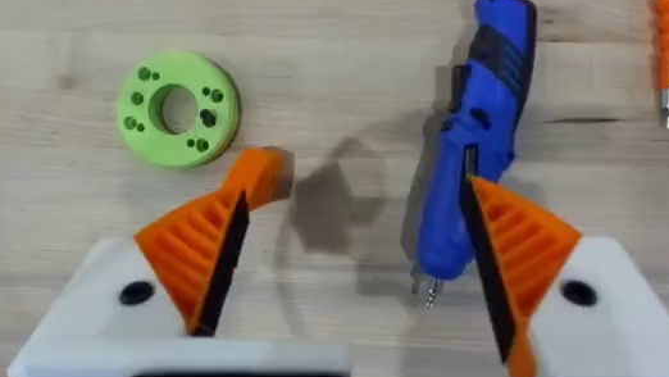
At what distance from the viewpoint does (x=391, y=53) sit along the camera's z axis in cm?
35.6

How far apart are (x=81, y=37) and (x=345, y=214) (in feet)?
0.83

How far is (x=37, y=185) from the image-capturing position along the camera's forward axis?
15.10 inches

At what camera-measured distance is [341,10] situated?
0.36m

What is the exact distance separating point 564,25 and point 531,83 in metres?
0.06

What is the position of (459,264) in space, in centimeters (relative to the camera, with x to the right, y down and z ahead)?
(8.7, 5.3, 32.5)

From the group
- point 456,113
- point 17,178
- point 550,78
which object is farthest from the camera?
point 17,178

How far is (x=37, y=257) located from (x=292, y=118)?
0.778ft

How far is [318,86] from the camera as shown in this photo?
0.36 metres

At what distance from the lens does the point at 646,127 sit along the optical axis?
34.7 cm

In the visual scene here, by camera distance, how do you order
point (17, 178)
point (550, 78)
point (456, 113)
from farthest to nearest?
1. point (17, 178)
2. point (550, 78)
3. point (456, 113)

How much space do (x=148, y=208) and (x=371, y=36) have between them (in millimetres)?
223

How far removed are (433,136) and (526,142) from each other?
0.07 m

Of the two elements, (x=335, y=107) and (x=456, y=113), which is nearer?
(x=456, y=113)

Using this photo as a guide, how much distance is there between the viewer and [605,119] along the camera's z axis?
34.9cm

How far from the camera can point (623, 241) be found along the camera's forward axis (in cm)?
35.5

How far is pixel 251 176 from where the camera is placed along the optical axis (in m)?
0.30

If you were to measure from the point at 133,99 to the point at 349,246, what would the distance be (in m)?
0.20

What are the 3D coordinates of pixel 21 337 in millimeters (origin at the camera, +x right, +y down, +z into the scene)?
(-257, 122, 394)

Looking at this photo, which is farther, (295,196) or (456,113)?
(295,196)

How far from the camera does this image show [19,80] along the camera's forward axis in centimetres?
37.9

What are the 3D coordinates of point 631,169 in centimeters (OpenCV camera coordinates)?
(22.5, -1.4, 35.0)
